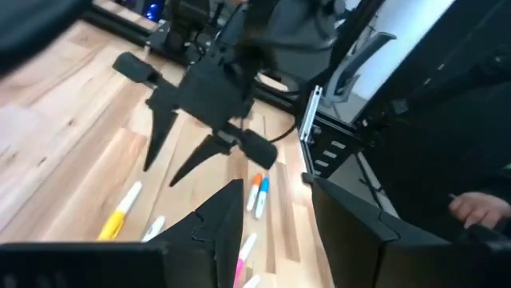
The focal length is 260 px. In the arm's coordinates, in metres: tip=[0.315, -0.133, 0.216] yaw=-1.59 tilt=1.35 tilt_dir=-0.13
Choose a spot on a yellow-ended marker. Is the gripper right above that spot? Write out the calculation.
Yellow-ended marker: at (112, 226)
Going straight down, the gripper lands: below the picture
Error right in the picture ~ -0.086 m
Error up in the picture ~ 0.103 m
Picture right, in the arm's axes = (cos(yaw), sin(yaw)) = (cos(-1.59), sin(-1.59)) = (-0.019, -1.000)
Picture up, in the arm's axes = (-sin(yaw), cos(yaw)) = (1.000, -0.019)
Move = error right * picture right + error up * picture up = -0.086 * (-0.019, -1.000) + 0.103 * (1.000, -0.019) = (0.105, 0.084) m
Target = tip + move = (0.315, -0.133) + (0.105, 0.084) = (0.420, -0.049) m
Distance to move = sqrt(0.105**2 + 0.084**2) = 0.134 m
Lined up (within 0.02 m)? 0.134 >= 0.02, so no
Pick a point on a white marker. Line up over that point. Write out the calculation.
White marker: at (258, 179)
Going straight down, the gripper lands: below the picture
Error right in the picture ~ 0.089 m
Error up in the picture ~ 0.266 m
Picture right, in the arm's axes = (cos(yaw), sin(yaw)) = (cos(-1.59), sin(-1.59)) = (-0.019, -1.000)
Picture up, in the arm's axes = (-sin(yaw), cos(yaw)) = (1.000, -0.019)
Move = error right * picture right + error up * picture up = 0.089 * (-0.019, -1.000) + 0.266 * (1.000, -0.019) = (0.264, -0.094) m
Target = tip + move = (0.315, -0.133) + (0.264, -0.094) = (0.579, -0.227) m
Distance to move = sqrt(0.264**2 + (-0.094)**2) = 0.280 m
Lined up already (within 0.02 m)? 0.280 >= 0.02, so no
